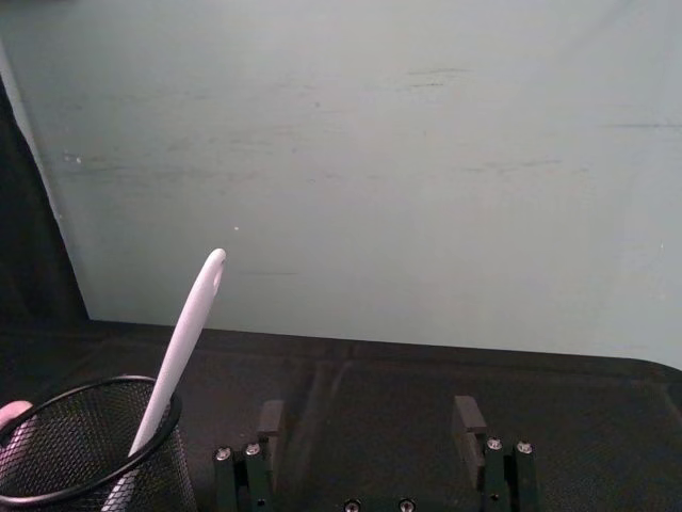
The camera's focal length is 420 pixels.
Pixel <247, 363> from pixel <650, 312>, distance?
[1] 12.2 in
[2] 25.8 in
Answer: 2
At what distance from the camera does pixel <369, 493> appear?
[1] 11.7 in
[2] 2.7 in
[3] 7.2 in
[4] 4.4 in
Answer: 1
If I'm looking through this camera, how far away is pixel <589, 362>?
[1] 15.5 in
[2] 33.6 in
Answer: 1
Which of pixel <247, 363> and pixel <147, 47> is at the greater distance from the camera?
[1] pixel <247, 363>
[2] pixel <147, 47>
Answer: 2
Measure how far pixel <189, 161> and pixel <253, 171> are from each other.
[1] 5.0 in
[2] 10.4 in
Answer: 1
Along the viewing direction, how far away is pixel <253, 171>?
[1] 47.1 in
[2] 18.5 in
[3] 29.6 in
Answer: 3
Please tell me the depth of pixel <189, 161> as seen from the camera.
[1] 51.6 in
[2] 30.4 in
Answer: 2
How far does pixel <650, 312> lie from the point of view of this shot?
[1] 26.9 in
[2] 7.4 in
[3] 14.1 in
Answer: 1
